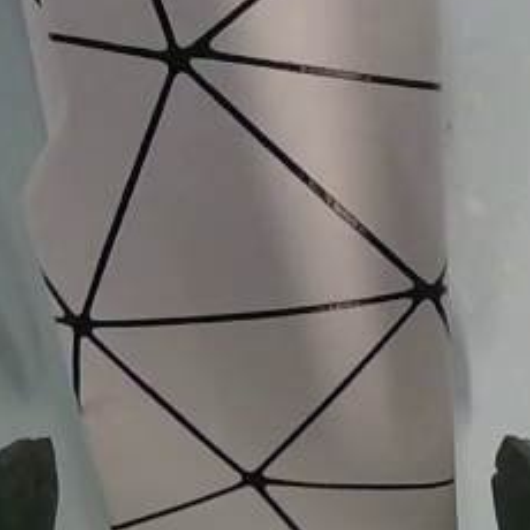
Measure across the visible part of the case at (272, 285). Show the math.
Actual span ≈ 5.1 cm
Opposite edges: (49, 293), (445, 280)
Span in the image = √((445 − 49)² + (293 − 280)²) = 396 px
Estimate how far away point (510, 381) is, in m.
0.16
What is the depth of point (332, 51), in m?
0.10
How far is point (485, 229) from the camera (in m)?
0.15
